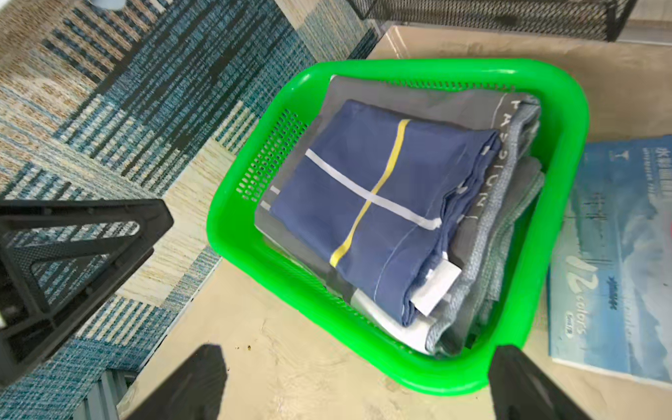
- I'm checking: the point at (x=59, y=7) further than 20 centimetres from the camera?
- Yes.
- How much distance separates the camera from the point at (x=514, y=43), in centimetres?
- About 41.7 centimetres.
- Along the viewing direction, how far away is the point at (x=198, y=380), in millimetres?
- Close to 91 millimetres.
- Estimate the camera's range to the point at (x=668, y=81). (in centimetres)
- The point at (x=668, y=81) sits about 29.8 centimetres away.
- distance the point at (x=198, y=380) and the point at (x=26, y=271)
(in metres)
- 0.089 metres
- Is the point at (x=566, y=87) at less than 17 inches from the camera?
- Yes.
